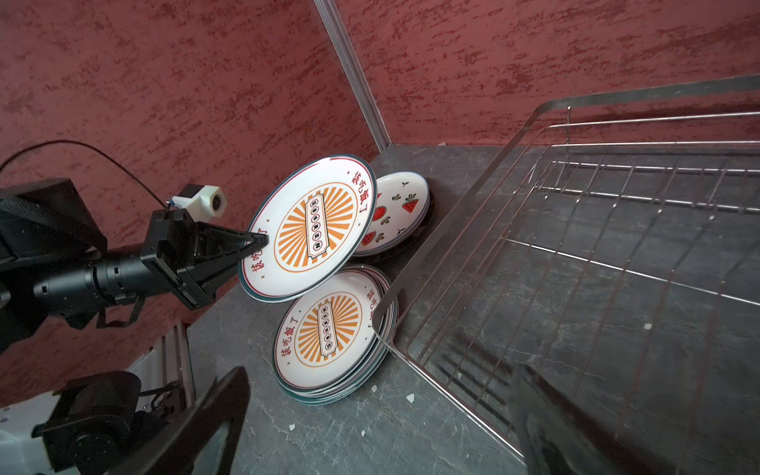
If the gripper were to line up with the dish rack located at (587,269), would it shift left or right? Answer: Right.
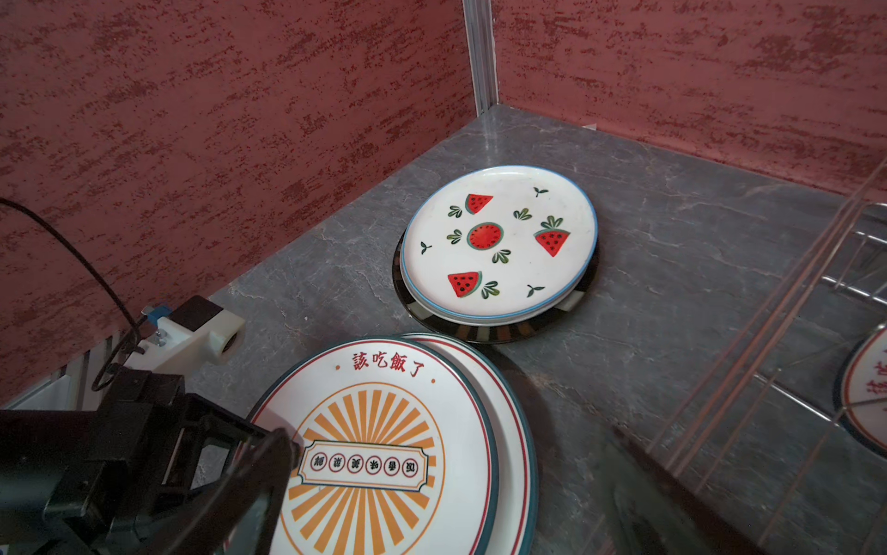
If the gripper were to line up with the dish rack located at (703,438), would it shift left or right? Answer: Right.
